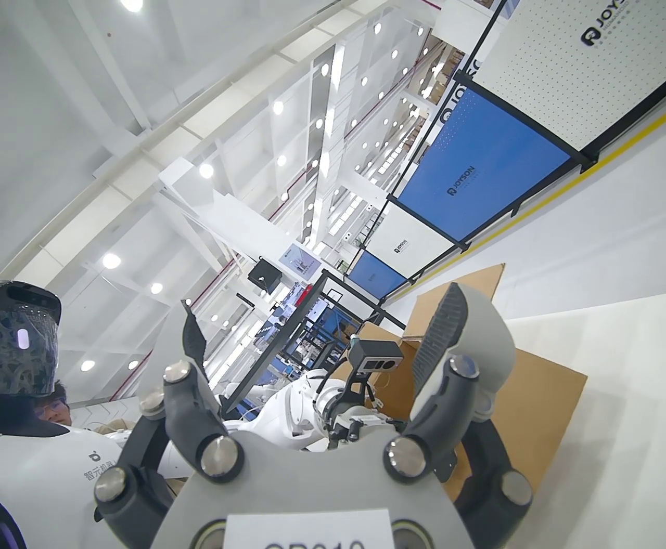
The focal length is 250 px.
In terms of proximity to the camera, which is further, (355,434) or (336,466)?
(355,434)

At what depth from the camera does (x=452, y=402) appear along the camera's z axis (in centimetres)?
6.4

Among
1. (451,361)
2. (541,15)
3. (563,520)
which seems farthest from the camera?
(541,15)

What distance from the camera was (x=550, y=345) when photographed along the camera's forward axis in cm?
40.3

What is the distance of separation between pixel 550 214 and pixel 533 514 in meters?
2.187

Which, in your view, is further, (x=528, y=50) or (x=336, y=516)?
(x=528, y=50)

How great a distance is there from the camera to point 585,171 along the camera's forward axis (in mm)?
1671

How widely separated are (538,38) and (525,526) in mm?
2288

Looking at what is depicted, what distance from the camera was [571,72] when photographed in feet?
4.478

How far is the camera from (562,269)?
1.323m

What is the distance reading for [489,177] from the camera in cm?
224.0

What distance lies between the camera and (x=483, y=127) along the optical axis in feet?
6.406

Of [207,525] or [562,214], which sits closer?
[207,525]

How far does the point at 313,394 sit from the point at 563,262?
1675 mm

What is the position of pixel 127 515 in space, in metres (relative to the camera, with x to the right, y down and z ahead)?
(-0.047, 0.059, 0.055)

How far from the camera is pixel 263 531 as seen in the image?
1.75 inches

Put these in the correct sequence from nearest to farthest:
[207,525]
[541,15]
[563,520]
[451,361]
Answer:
[207,525] < [451,361] < [563,520] < [541,15]

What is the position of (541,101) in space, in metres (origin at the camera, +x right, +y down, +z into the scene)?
(1.501, -1.162, 1.593)

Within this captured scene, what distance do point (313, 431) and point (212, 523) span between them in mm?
407

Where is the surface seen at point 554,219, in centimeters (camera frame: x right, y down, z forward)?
(162.8, -35.3, 168.7)

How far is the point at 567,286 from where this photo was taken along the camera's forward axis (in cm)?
121.1

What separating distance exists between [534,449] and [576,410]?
0.101 m

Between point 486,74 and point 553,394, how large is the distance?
7.381 feet
